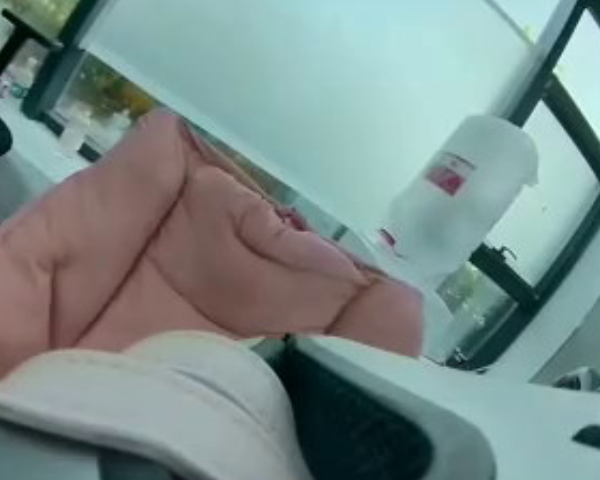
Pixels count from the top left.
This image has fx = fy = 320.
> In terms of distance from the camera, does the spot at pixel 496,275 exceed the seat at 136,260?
Yes
